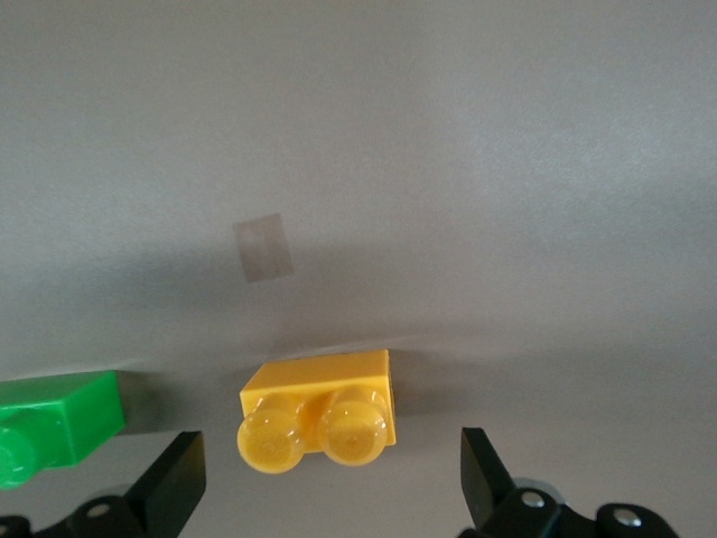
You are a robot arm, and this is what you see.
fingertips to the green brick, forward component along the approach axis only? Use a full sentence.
The approach-axis offset between the TCP and the green brick is 1.6 centimetres.
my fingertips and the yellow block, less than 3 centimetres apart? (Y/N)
Y
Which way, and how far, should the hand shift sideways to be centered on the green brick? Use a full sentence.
With respect to the gripper tips, the lateral displacement of the green brick is 12.0 centimetres left.
